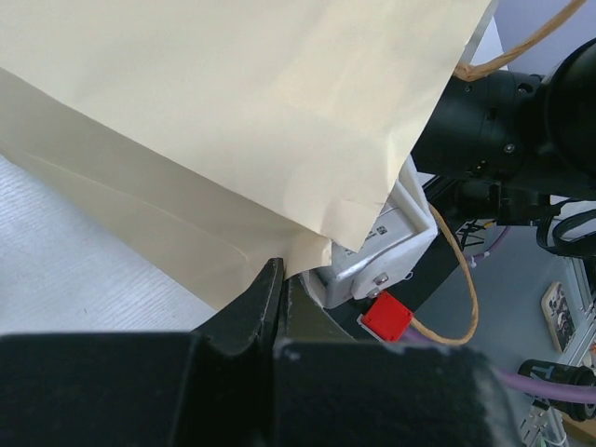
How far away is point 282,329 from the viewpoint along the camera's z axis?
0.268ft

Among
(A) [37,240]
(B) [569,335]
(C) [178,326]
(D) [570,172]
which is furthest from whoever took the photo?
(B) [569,335]

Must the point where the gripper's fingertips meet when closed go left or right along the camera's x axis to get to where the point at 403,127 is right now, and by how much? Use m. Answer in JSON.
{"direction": "right", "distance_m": 0.045}

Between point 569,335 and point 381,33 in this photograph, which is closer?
point 381,33

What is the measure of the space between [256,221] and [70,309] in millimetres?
234

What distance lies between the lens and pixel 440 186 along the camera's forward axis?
0.501m

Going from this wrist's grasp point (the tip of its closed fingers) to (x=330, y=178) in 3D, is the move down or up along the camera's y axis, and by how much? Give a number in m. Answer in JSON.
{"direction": "up", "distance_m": 0.034}

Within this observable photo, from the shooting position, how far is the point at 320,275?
0.136m

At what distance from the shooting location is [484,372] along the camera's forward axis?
0.102 feet

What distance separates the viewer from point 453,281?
0.573m

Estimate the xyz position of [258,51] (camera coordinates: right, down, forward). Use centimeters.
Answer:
(-1.4, -6.5, 13.4)

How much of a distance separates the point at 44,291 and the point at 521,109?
1.124 ft

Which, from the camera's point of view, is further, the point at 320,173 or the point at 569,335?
the point at 569,335

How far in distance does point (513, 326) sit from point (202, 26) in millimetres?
728

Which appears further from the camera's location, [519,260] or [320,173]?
[519,260]

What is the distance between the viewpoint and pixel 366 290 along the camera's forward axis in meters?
0.142

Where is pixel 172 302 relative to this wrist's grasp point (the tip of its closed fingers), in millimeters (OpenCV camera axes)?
(-111, 53, 193)

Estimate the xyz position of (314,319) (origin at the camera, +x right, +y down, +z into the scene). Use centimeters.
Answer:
(0.4, 2.2, 8.7)

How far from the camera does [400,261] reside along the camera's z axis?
136mm

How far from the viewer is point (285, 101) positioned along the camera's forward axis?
0.429 ft

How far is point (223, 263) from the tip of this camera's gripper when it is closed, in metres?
0.060

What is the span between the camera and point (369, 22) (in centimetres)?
13.7

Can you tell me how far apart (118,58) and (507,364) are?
0.752 m

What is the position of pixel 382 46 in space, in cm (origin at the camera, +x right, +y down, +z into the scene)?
(3.2, -6.8, 13.7)

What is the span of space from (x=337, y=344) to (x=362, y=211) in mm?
98

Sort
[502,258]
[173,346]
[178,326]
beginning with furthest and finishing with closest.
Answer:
[502,258], [178,326], [173,346]

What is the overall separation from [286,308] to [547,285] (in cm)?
82.0
